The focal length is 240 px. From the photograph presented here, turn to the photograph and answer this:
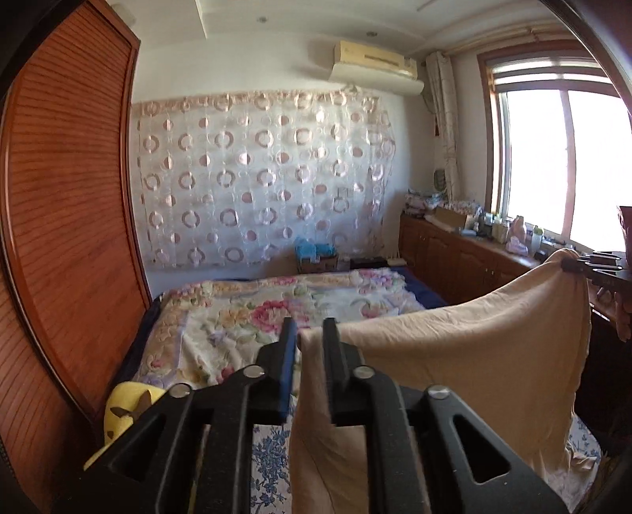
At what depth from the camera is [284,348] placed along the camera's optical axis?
0.300ft

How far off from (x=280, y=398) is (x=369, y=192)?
2.146m

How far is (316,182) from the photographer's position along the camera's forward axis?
6.307ft

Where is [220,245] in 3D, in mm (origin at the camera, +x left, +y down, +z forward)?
(721, -169, 1891)

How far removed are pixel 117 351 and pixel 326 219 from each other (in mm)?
1780

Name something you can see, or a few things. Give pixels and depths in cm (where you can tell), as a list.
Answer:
- yellow plush toy [126, 407]: 31.4 cm
- shirt [466, 356]: 11.7 cm
- wardrobe [66, 197]
- bed [276, 300]: 117.9 cm

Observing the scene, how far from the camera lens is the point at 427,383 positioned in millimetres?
112

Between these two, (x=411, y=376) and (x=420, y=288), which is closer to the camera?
(x=411, y=376)

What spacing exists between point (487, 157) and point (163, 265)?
9.391 feet

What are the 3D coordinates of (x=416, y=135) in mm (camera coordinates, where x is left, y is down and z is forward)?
(-1036, -1267, 1966)

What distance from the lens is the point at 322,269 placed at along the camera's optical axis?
1885mm

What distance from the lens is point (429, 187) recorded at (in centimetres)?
217.6

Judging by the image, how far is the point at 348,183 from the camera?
1.972 metres

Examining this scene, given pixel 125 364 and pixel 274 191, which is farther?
pixel 274 191

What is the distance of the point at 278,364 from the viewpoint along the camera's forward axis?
0.081m

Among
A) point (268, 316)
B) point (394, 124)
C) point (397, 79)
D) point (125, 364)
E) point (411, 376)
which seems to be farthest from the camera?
point (394, 124)

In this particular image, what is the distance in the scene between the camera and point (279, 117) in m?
1.666

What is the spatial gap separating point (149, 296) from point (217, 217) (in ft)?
3.141
